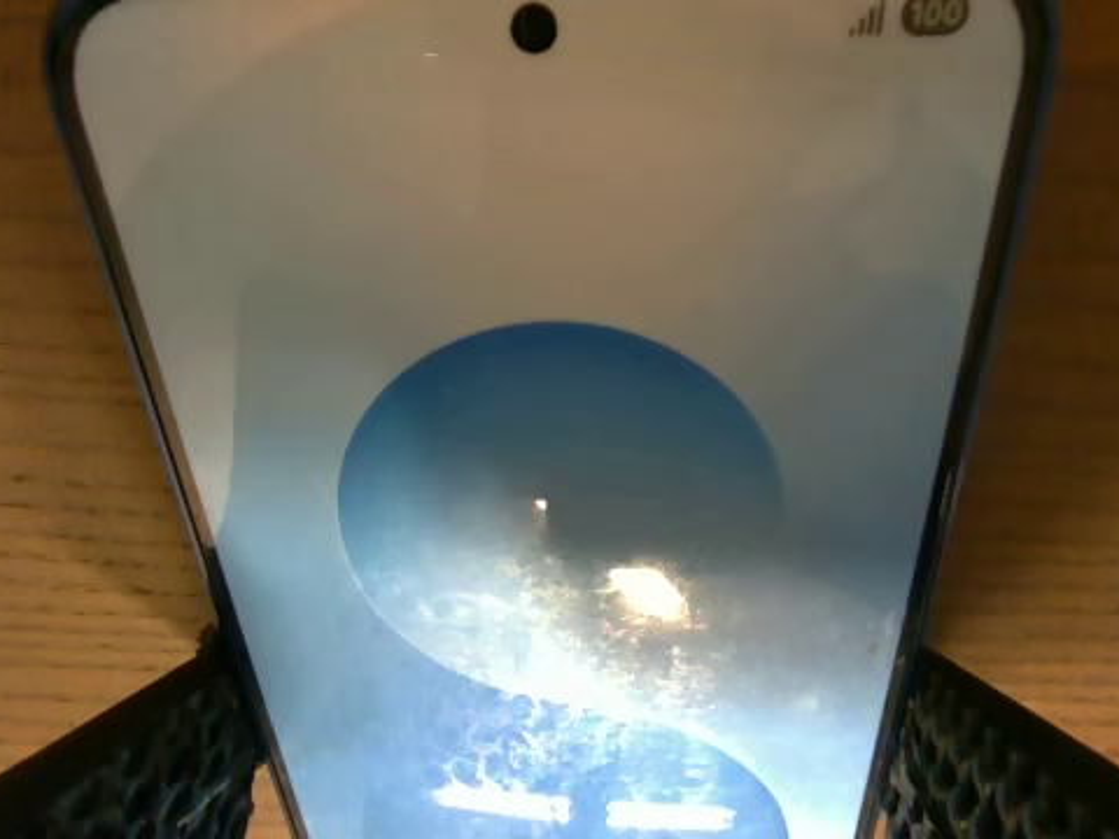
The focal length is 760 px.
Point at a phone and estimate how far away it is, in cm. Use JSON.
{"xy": [556, 252], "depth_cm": 6.3}
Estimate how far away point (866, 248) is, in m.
0.061
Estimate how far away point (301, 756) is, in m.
0.091
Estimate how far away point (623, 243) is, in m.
0.062
